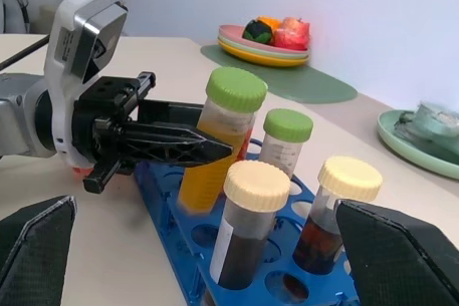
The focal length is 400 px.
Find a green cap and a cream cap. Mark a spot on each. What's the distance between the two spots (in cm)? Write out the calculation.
Green cap: pixel (233, 88), depth ≈ 25.2 cm
Cream cap: pixel (256, 186), depth ≈ 20.3 cm
Difference across the image ≈ 6.2 cm
Depth difference = 25.2 − 20.3 = 4.9 cm
Total distance = √(difference across the image² + depth difference²) = √(6.2² + 4.9²) = 7.9 cm
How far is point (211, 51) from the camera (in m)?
0.835
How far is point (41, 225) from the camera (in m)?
0.078
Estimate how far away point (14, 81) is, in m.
0.285
